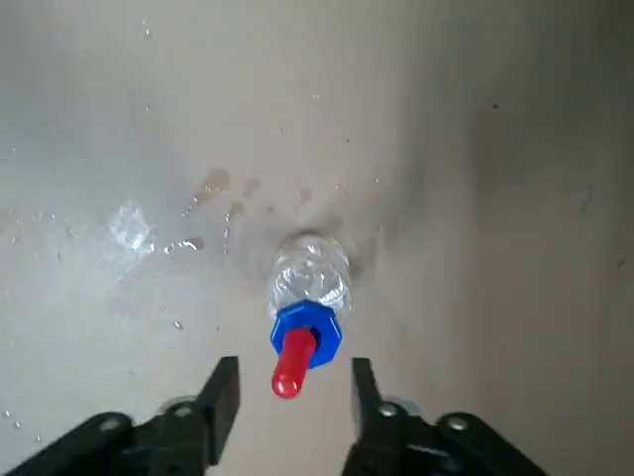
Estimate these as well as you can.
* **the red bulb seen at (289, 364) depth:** 0.164 metres
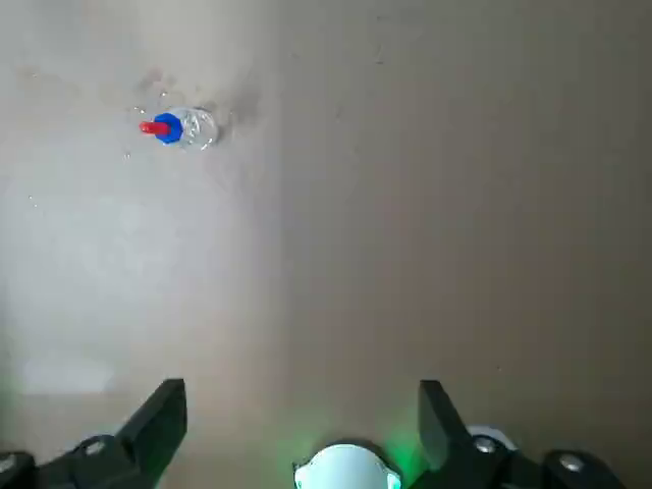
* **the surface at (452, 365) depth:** 0.641 metres
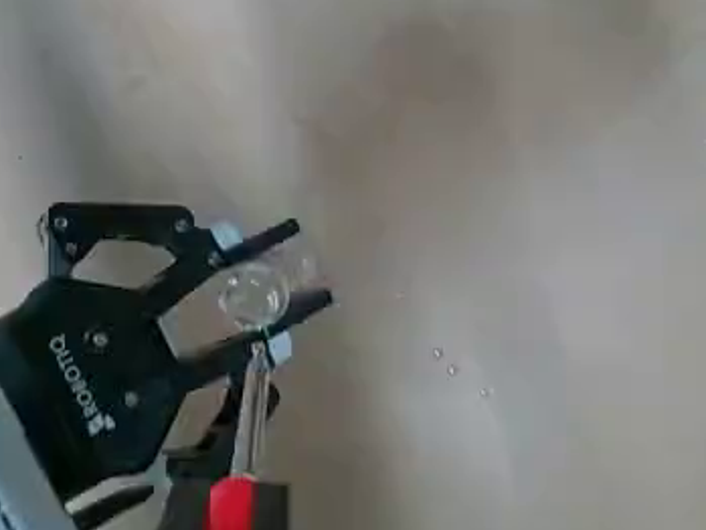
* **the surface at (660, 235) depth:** 0.414 metres
